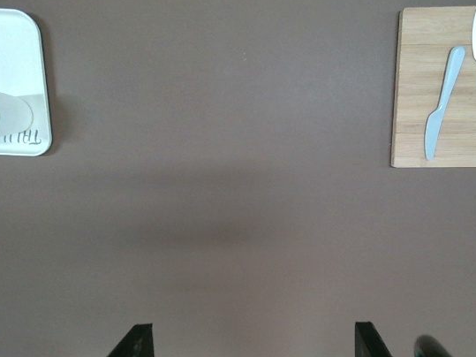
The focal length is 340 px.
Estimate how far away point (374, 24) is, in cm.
52.0
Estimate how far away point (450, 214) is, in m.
0.584
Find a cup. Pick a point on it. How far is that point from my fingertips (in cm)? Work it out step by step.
Where the fingertips would meet: pixel (254, 328), depth ≈ 16.4 cm
Cup: pixel (12, 116), depth ≈ 55.2 cm
Ahead = object depth - fingertip depth = 55.2 - 16.4 = 38.8 cm
Right of the fingertips ≈ -42.0 cm
Down from the fingertips ≈ -20.3 cm
Total distance = sqrt(ahead^2 + right^2 + down^2) = sqrt(38.8^2 + (-42.0)^2 + (-20.3)^2) = 60.7 cm
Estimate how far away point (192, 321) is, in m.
0.636
